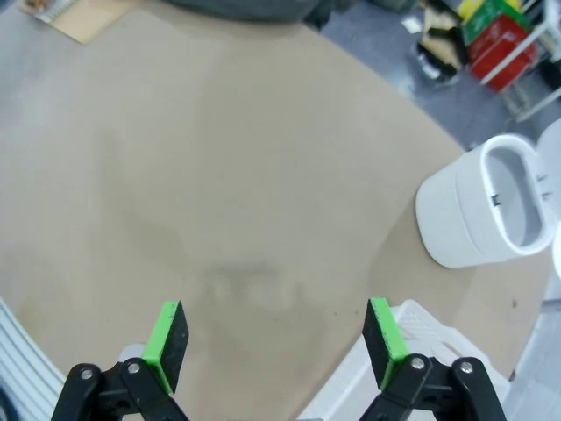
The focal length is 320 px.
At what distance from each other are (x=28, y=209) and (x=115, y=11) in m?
0.343

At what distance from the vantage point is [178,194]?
352 mm

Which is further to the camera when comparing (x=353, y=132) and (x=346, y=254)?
(x=353, y=132)

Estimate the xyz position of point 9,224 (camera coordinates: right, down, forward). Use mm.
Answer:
(-358, 7, 310)

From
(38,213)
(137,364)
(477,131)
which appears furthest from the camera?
(477,131)

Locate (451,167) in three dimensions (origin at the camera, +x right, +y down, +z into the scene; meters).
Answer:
(0.194, -0.058, 0.321)

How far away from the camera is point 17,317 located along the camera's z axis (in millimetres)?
290

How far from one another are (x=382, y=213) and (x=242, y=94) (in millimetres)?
236

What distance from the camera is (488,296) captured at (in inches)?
15.14

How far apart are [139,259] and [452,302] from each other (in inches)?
15.62

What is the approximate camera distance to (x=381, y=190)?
390 millimetres

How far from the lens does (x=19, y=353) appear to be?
303 millimetres

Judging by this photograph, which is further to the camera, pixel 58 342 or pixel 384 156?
pixel 384 156

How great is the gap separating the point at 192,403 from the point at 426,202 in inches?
14.32

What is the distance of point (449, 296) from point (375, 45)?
1.660 m

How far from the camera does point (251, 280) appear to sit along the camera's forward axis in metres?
0.345

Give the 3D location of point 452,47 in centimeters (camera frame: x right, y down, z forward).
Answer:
(111.7, -111.2, 163.2)

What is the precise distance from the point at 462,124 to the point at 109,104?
1.785m

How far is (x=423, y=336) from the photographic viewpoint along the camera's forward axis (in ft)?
0.996

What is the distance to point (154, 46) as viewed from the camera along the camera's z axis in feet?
1.278

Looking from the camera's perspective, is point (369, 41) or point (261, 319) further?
point (369, 41)

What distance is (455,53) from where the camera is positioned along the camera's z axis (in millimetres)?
1622

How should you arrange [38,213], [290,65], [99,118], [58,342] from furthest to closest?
[290,65] > [99,118] > [38,213] > [58,342]
